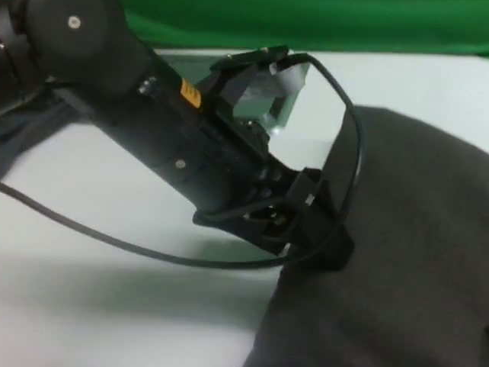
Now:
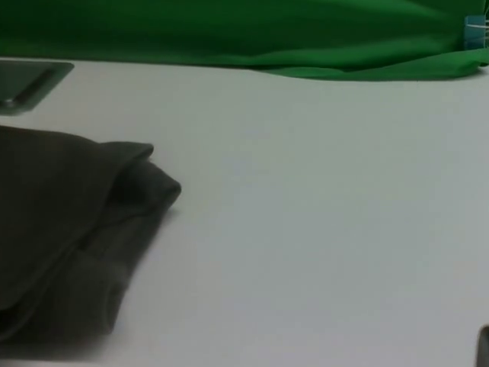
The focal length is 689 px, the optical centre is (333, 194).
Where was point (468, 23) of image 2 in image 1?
out of view
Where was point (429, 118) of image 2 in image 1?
out of view
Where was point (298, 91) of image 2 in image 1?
out of view
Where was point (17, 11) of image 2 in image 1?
[260, 12]
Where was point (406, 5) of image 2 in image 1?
out of view
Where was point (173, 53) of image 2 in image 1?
[402, 42]
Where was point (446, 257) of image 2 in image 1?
out of view
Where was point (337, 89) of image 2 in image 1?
out of view
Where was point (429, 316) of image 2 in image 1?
out of view
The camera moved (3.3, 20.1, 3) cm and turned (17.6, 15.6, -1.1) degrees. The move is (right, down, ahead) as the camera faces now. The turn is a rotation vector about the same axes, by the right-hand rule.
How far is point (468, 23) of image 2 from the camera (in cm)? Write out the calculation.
Match in image 1: out of view, so can't triangulate
Estimated depth ≈ 64.7 cm
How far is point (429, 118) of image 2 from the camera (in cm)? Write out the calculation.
Match in image 1: out of view, so can't triangulate
Estimated depth ≈ 57.7 cm
